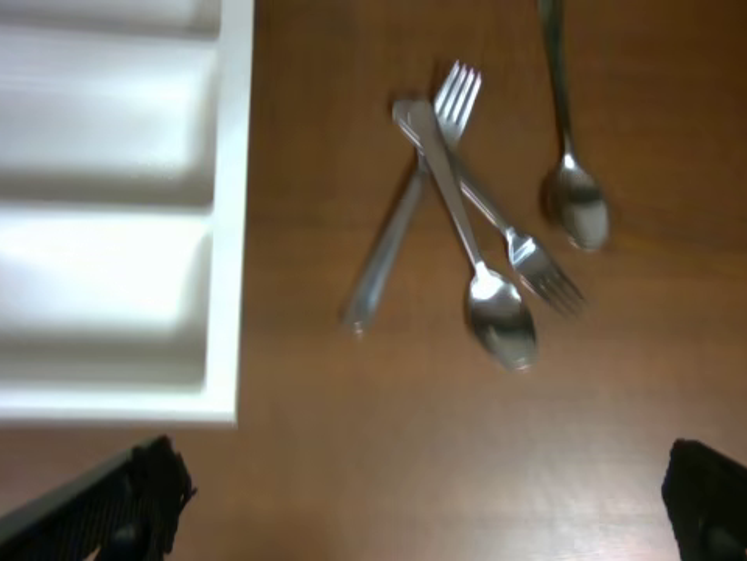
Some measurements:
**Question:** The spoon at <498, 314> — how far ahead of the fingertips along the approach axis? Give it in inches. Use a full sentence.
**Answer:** The axial distance from the jaws to the spoon at <498, 314> is 10 in.

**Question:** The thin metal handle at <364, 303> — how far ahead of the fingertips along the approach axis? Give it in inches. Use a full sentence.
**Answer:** The axial distance from the jaws to the thin metal handle at <364, 303> is 9 in.

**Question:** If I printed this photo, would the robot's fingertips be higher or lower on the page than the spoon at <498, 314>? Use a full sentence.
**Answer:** In the photo, the robot's fingertips appear lower than the spoon at <498, 314>.

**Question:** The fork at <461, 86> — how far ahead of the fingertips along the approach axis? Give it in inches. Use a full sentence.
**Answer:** The axial distance from the jaws to the fork at <461, 86> is 12 in.

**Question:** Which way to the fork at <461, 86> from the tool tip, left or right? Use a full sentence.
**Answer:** To bring the tool in line with the fork at <461, 86>, nudge it right.

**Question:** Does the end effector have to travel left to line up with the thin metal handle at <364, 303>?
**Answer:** yes

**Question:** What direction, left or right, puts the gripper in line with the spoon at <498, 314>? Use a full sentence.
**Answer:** To grasp the spoon at <498, 314>, the jaws have to slide right.

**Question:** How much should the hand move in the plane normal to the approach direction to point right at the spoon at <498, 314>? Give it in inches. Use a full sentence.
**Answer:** Aligning the claw with the spoon at <498, 314> in the gripper's own frame takes 2 in to the right and 4 in down.

